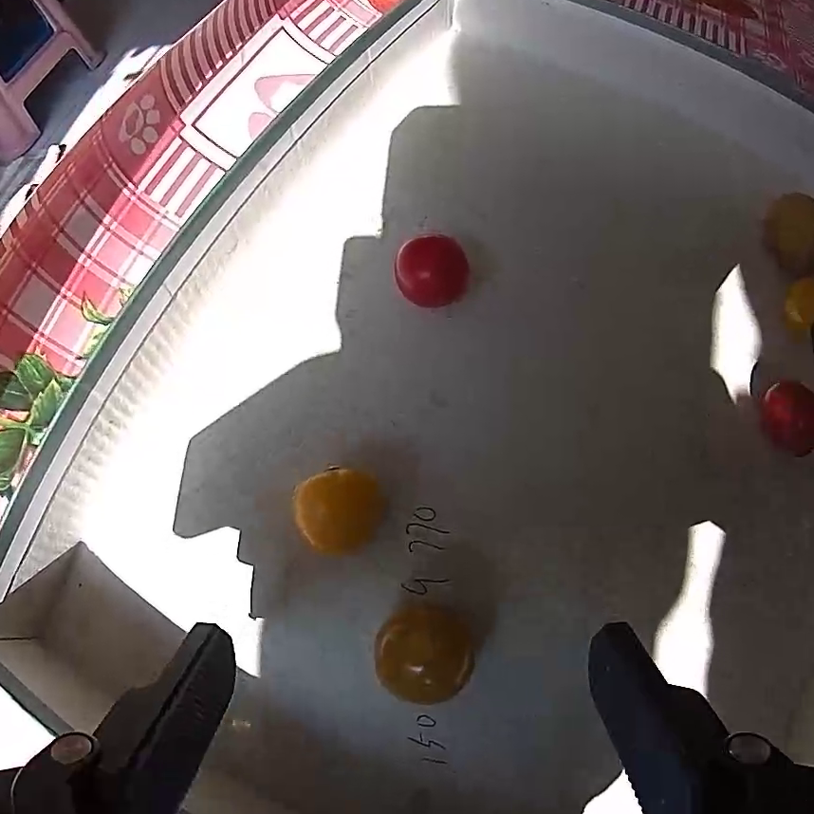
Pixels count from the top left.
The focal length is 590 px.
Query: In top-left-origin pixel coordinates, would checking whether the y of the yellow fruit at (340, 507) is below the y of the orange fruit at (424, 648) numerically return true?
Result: yes
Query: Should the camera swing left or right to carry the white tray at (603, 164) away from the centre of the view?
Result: left
